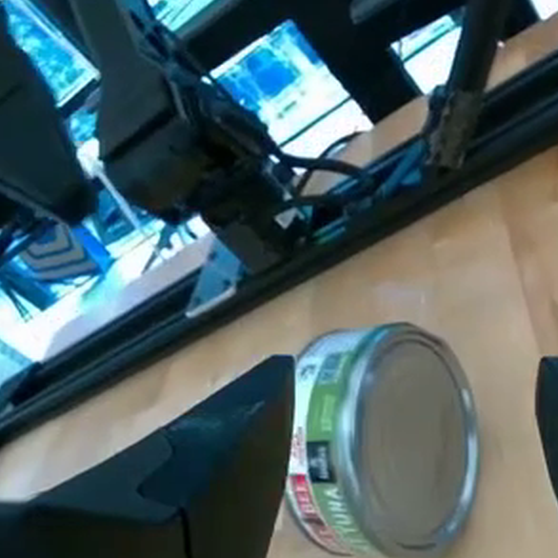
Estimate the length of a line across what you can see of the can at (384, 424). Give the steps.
Real span ≈ 7.6 cm
Edges: (378, 553), (389, 324)
Span in the image = √((389 - 378)² + (553 - 324)²) = 229 px
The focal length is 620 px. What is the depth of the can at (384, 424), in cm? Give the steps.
Depth = focal length · real span / span in the image = 620 · 7.6 / 229 = 20.6 cm
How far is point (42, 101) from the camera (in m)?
0.185
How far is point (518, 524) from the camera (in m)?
0.224
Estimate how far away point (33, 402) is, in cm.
55.7
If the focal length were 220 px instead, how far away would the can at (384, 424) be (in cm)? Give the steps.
Depth = focal length · real span / span in the image = 220 · 7.6 / 229 = 7.3 cm
